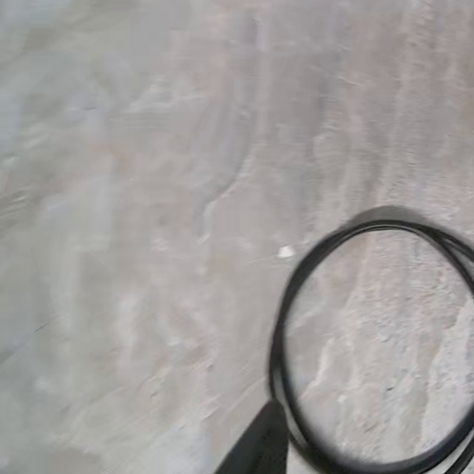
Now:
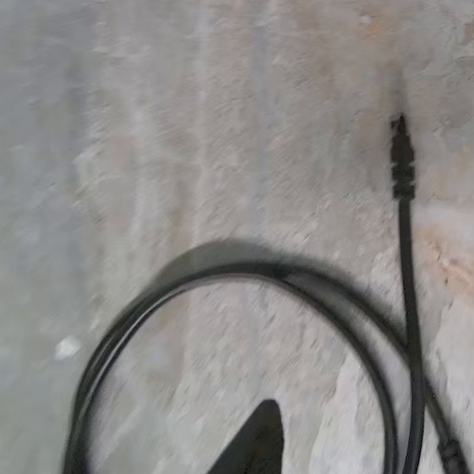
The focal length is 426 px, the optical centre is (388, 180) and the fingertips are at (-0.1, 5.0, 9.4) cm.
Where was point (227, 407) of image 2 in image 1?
[380, 315]
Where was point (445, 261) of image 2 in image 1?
out of view
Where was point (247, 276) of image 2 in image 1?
[410, 231]
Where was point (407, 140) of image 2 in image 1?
out of view
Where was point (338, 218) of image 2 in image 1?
out of view
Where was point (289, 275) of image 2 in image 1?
[438, 237]
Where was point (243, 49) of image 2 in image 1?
[429, 92]
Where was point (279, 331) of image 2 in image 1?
[423, 273]
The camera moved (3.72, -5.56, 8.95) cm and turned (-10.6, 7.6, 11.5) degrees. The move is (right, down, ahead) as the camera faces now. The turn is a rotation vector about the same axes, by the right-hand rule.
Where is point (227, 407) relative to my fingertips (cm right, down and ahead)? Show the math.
Match in image 1: (380, 315)
Lens distortion: small
Corrected for the turn = (380, 315) rotated by (10.6, -7.6, -11.5) degrees = (343, 238)
Parallax in y = 238 - 407 = -169 px
Pixels from centre = 238 - 180 = 58 px
Depth = (focal length · move down - pixels from centre · move ahead) / parallax = (426 · (-5.56) - 58 · 8.95) / (-169) = (-2368.56 - 519.1) / (-169) = -2887.66 / (-169) = 17.1 cm
Right of the camera ≈ -6.5 cm
Down from the camera ≈ 8.6 cm
From the fingertips = (right, down, depth) - fingertips = (-6.5, 8.6, 17.1) - (-0.1, 5.0, 9.4) = (-6.4, 3.6, 7.7) cm
Is that point where the fingertips would close? no
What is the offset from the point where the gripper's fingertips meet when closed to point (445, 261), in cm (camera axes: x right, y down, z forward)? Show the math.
Match in image 1: out of view, so can't triangulate
Depth by eye ≈ 18.0 cm
Right of the camera ≈ 2.4 cm
Down from the camera ≈ 3.2 cm
From the fingertips = (right, down, depth) - fingertips = (2.4, 3.2, 18.0) - (-0.1, 5.0, 9.4) = (2.5, -1.8, 8.6) cm
Is that point where the fingertips would close? no
